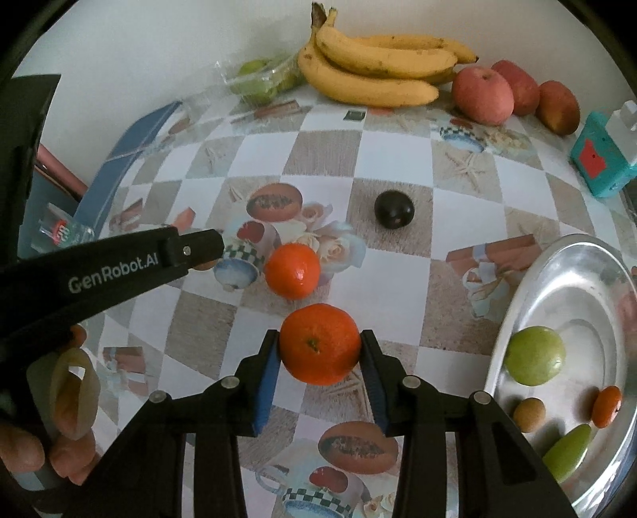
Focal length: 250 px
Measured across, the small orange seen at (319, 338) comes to 0.037 m.
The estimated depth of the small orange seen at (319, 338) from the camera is 0.101 m.
